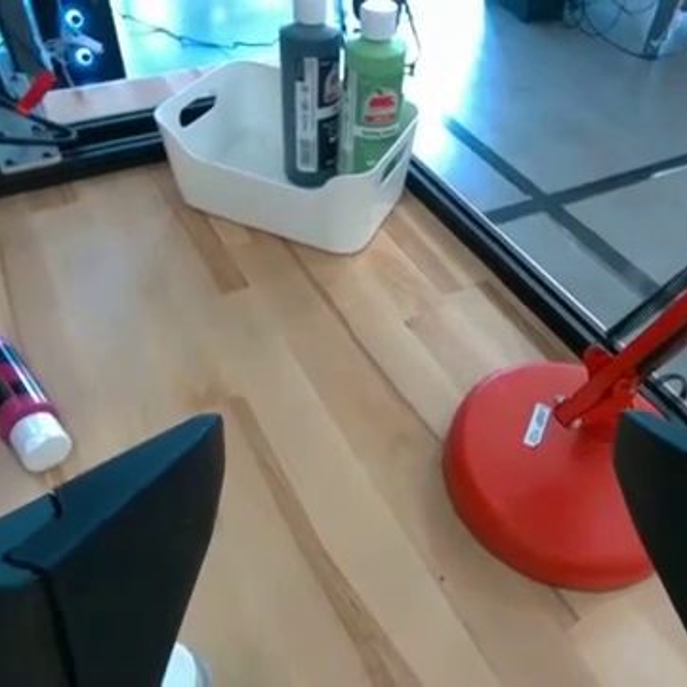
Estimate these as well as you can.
Prompt: Compare the white cap located at (39, 439) and the white plastic bin located at (338, 212): which one is farther from the gripper's fingertips?
Options: the white plastic bin | the white cap
Response: the white plastic bin

Prompt: If the green bottle stays put, does the white cap located at (39, 439) need a nudge closer to the camera or farther from the camera to meet it?
Options: farther | closer
Response: farther

Prompt: If the robot picked up the green bottle, would it need to carry it left or right to reach the white cap located at (39, 439)?
Options: right | left
Response: left

Prompt: Down or up in the picture: which way must the white cap located at (39, 439) go to end up at the green bottle?
Options: down | up
Response: up

